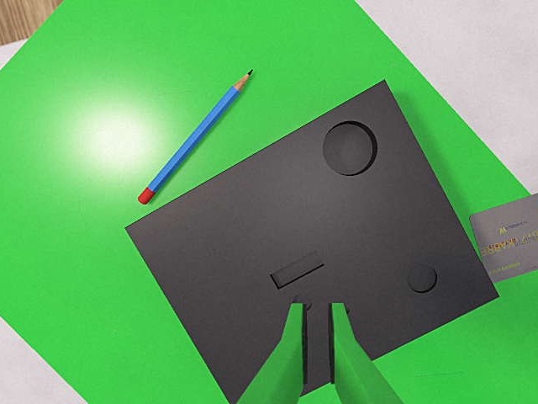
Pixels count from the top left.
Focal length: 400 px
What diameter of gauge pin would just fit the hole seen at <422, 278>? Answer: 0.019 m
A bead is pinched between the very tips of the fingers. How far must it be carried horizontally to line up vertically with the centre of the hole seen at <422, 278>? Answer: 0.069 m
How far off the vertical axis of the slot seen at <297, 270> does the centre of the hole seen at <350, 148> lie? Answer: 0.085 m
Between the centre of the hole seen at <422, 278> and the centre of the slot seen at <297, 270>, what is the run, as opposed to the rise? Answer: 0.080 m
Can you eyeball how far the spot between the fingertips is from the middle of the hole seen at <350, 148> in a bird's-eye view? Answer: 0.071 m
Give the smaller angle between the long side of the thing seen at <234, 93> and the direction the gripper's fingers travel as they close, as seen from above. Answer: 47°
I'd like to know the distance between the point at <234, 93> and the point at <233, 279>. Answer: 0.128 m
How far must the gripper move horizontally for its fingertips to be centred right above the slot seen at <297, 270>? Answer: 0.016 m
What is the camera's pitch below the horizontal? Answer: 81°
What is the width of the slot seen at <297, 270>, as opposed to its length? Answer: 0.011 m
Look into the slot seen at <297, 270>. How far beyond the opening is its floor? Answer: 0.005 m
